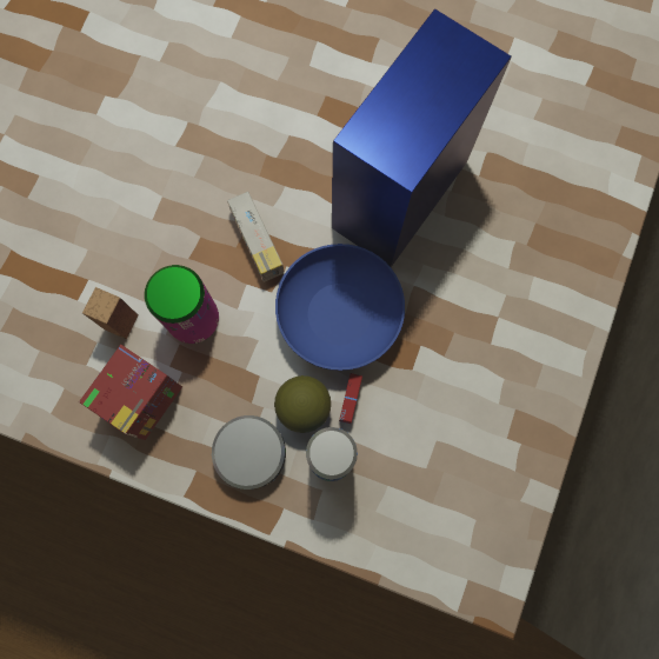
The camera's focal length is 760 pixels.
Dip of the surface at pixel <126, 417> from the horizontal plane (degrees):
1
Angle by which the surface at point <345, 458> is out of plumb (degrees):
89
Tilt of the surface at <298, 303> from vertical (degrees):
59
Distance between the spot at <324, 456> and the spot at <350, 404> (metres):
0.130
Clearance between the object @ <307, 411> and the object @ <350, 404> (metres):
0.013
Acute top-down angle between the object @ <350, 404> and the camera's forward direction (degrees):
13
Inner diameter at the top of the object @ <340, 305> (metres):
0.149
